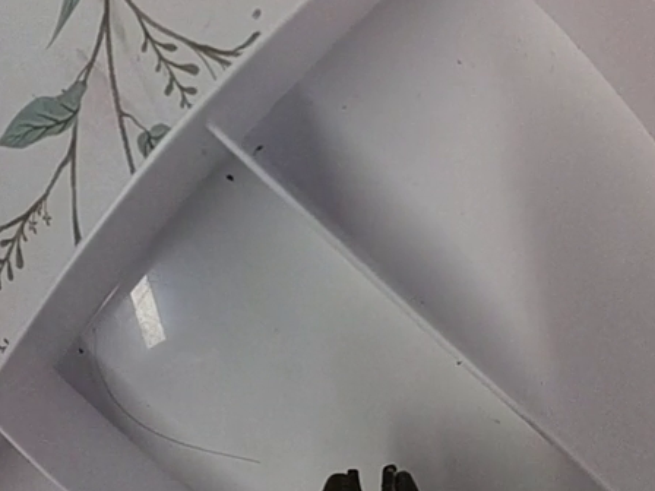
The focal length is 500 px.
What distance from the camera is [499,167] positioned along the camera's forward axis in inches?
4.49

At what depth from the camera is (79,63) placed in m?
0.11

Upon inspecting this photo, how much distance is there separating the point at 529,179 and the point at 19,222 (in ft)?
0.43

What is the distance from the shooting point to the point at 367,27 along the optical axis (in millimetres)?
111

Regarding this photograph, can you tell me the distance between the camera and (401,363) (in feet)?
0.39

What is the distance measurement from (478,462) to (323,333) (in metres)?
0.06

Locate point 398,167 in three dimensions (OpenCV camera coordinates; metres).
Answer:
(0.016, -0.018, 0.114)

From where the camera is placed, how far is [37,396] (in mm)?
107

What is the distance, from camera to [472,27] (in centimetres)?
11.0

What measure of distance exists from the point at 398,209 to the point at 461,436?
62mm

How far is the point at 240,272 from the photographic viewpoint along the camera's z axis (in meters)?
0.12

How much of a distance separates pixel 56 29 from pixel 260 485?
0.13 m

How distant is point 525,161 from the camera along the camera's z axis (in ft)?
0.37

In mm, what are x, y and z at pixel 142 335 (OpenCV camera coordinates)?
(-47, 23, 119)

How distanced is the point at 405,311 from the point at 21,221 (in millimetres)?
103

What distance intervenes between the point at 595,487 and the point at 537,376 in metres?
0.05

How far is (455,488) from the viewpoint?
12.4 cm

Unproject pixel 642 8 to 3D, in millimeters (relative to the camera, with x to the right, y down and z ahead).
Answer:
(65, -50, 81)
